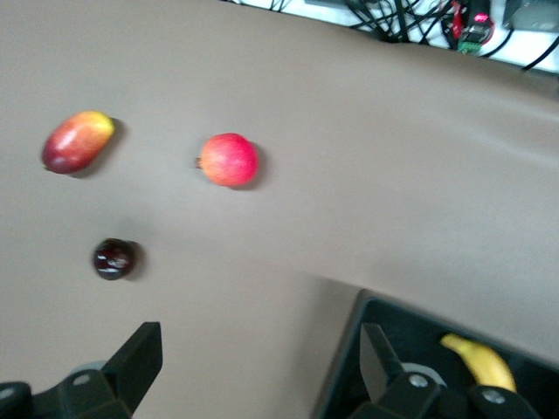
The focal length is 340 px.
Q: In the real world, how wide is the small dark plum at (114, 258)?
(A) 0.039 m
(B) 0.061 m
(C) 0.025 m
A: (B)
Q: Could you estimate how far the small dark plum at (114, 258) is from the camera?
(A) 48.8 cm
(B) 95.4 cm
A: (A)
